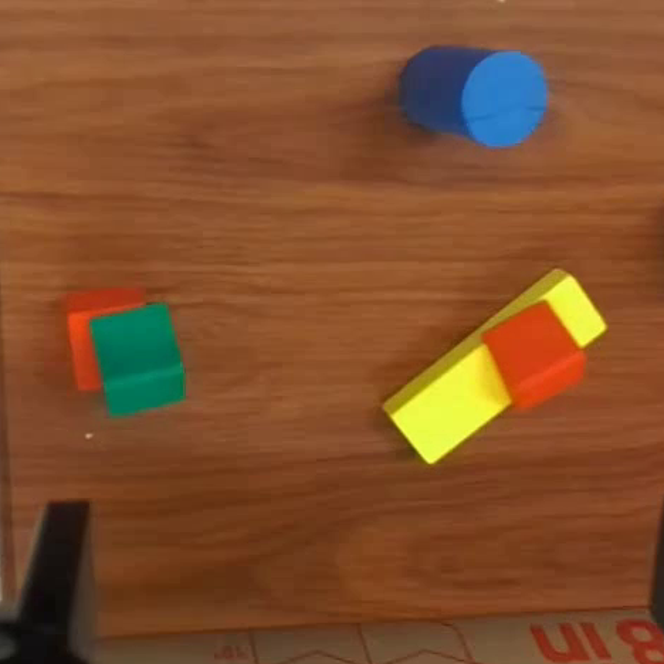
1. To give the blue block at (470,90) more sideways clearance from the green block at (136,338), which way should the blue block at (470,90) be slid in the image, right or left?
Right
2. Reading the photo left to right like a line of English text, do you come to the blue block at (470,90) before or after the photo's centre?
After
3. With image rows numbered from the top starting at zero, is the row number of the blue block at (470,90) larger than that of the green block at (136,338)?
No
